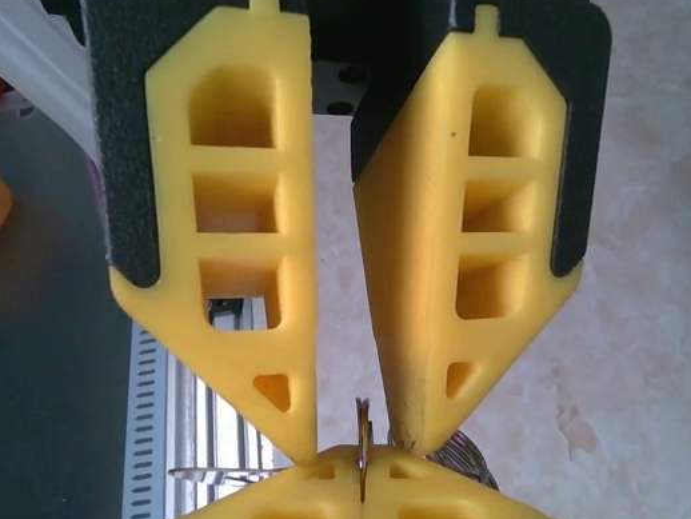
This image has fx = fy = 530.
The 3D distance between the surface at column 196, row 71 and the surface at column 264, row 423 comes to 5 centimeters.
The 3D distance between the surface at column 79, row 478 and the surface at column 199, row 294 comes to 52 centimeters.
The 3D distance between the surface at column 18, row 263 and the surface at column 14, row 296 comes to 4 centimeters.
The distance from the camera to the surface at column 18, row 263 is 61 centimeters.
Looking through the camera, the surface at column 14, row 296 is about 59 centimeters away.
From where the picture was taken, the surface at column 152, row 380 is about 52 centimeters away.
